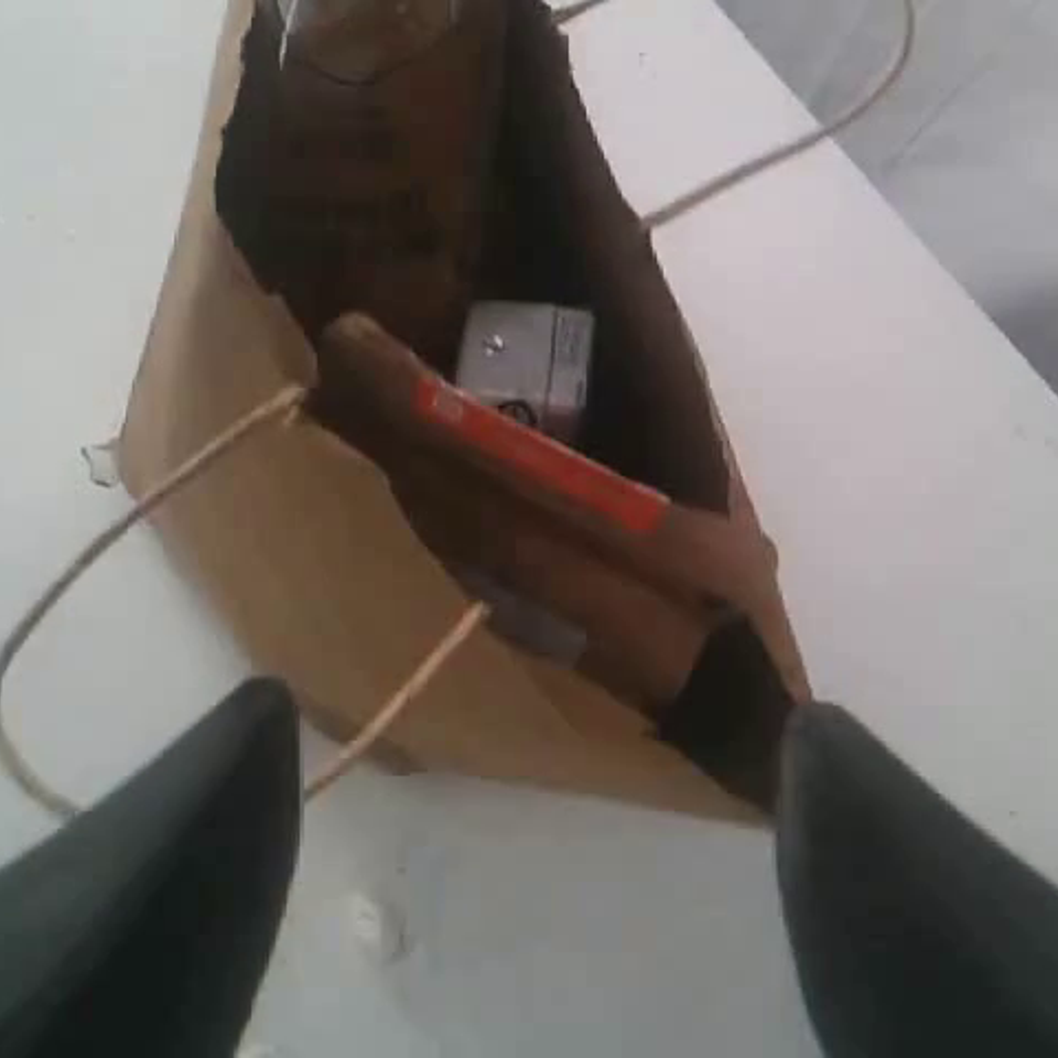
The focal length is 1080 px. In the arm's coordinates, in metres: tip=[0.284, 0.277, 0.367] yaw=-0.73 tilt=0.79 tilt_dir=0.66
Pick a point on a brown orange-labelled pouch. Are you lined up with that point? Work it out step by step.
Brown orange-labelled pouch: pixel (541, 461)
Spot straight below the gripper: (358, 912)
Error right in the picture ~ 0.021 m
Error up in the picture ~ 0.090 m
Picture right, in the arm's axes = (cos(yaw), sin(yaw)) = (cos(-0.73), sin(-0.73)) = (0.745, -0.667)
Picture up, in the arm's axes = (-sin(yaw), cos(yaw)) = (0.667, 0.745)
Move = error right * picture right + error up * picture up = 0.021 * (0.745, -0.667) + 0.090 * (0.667, 0.745) = (0.076, 0.053) m
Goal = tip + move = (0.284, 0.277) + (0.076, 0.053) = (0.360, 0.330) m
Length of the move = sqrt(0.076**2 + 0.053**2) = 0.093 m
Lined up (within 0.02 m)? 0.093 >= 0.02, so no
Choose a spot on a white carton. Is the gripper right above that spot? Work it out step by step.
White carton: pixel (527, 364)
Spot straight below the gripper: (358, 912)
Error right in the picture ~ 0.029 m
Error up in the picture ~ 0.156 m
Picture right, in the arm's axes = (cos(yaw), sin(yaw)) = (cos(-0.73), sin(-0.73)) = (0.745, -0.667)
Picture up, in the arm's axes = (-sin(yaw), cos(yaw)) = (0.667, 0.745)
Move = error right * picture right + error up * picture up = 0.029 * (0.745, -0.667) + 0.156 * (0.667, 0.745) = (0.126, 0.097) m
Goal = tip + move = (0.284, 0.277) + (0.126, 0.097) = (0.410, 0.374) m
Length of the move = sqrt(0.126**2 + 0.097**2) = 0.159 m
Lined up (within 0.02 m)? 0.159 >= 0.02, so no
